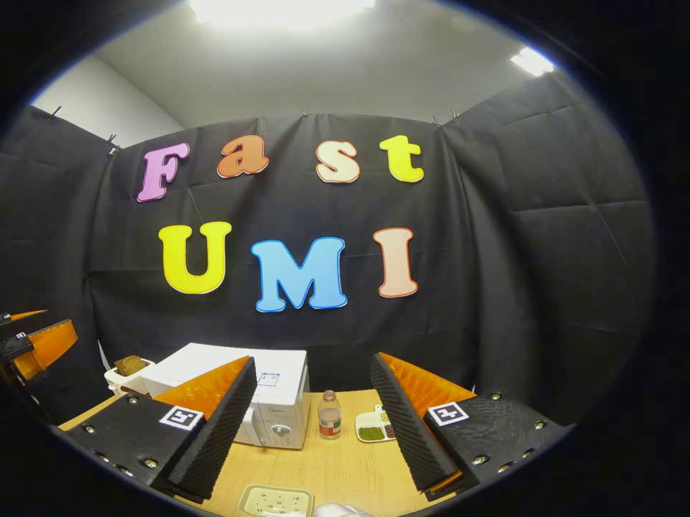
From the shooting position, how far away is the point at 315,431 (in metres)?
0.478

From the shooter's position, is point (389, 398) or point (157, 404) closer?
point (157, 404)

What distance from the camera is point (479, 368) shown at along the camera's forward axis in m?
0.718

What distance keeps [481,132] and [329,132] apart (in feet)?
2.374

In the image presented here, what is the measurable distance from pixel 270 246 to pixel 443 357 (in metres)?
0.903

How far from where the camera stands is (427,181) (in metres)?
0.982

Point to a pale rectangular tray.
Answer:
[274, 500]

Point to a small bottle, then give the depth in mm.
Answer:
(329, 416), 440 mm

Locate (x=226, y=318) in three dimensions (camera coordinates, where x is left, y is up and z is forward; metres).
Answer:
(0.456, -0.269, 0.790)

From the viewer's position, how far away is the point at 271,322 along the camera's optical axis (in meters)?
0.812

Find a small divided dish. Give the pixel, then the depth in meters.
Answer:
(374, 425), 0.497 meters

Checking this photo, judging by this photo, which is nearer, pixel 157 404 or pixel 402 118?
pixel 157 404

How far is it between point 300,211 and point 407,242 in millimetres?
449

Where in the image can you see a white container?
(126,375)

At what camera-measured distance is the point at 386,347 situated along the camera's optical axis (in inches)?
33.46

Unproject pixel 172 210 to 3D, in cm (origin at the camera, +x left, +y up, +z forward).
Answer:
(72.6, 24.3, 76.8)

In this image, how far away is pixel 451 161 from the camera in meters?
0.984

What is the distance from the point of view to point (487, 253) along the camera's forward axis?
30.97 inches

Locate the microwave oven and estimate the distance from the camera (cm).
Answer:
[274,402], 36.4 cm

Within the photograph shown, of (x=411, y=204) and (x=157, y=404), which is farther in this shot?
(x=411, y=204)

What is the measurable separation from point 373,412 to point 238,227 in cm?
90.1

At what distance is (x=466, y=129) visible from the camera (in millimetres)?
841

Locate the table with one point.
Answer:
(324, 467)
